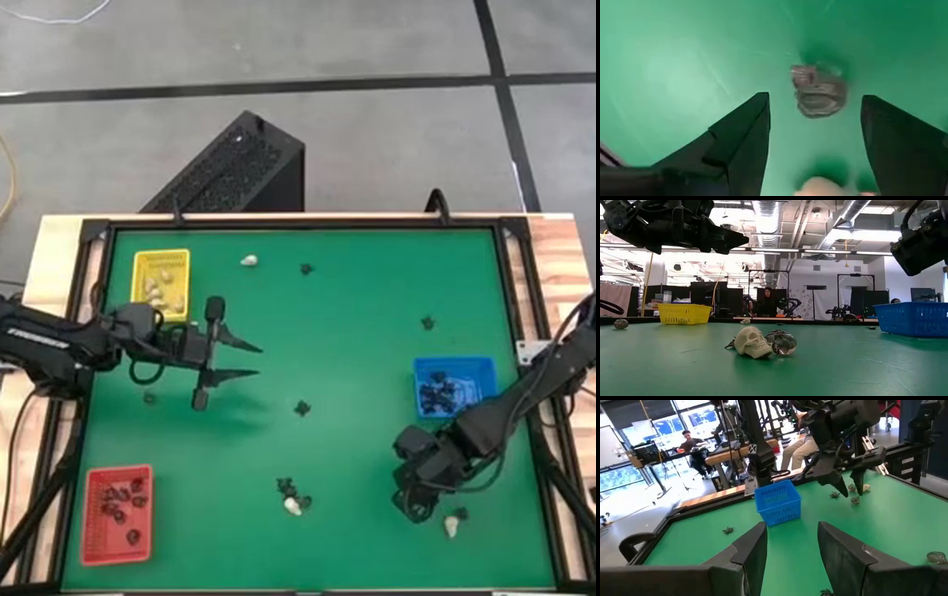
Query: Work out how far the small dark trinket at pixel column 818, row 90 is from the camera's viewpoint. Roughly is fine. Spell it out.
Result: five inches
